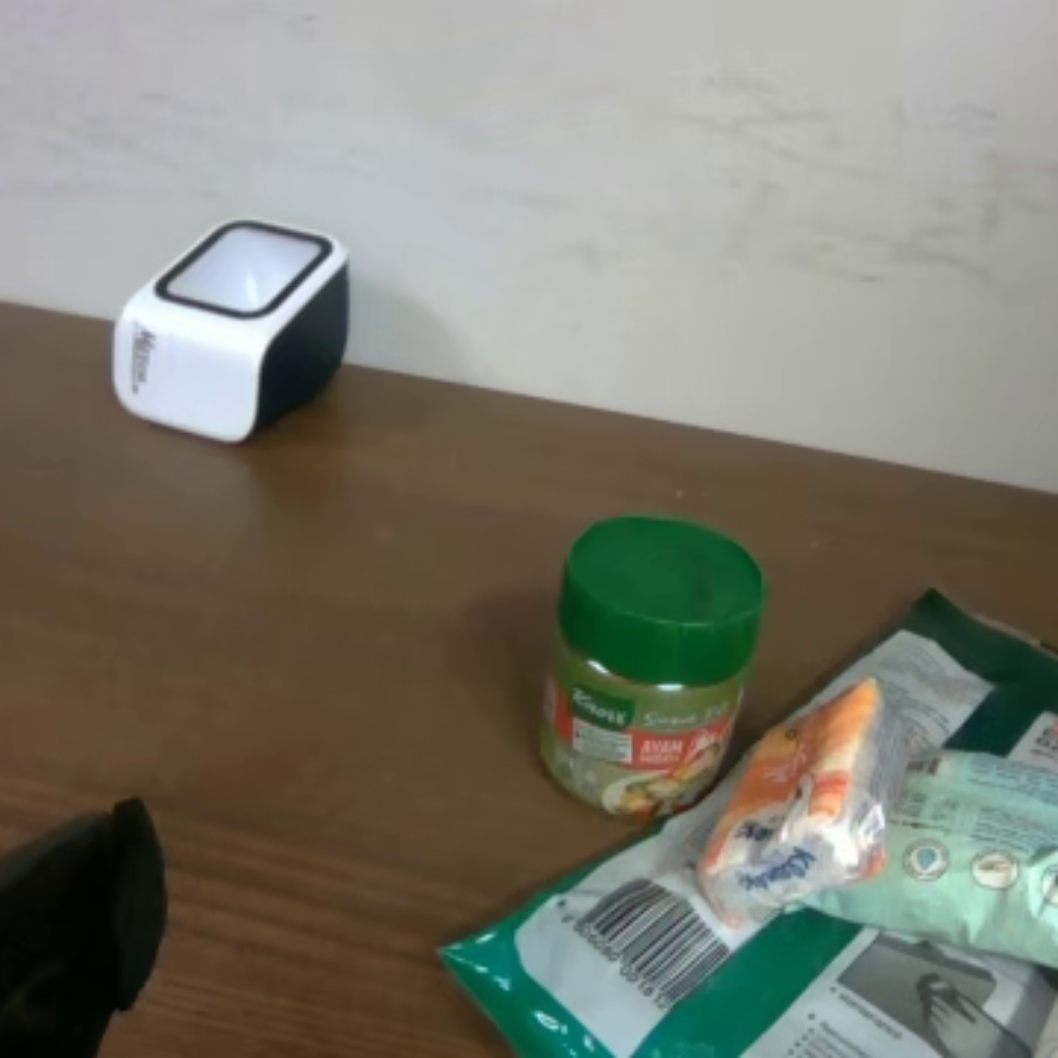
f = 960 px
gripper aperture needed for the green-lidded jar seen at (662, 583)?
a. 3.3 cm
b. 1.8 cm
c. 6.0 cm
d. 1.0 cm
c.
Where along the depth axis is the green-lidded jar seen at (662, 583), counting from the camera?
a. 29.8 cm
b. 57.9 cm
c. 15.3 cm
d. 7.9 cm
a.
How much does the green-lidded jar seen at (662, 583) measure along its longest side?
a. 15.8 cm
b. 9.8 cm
b.
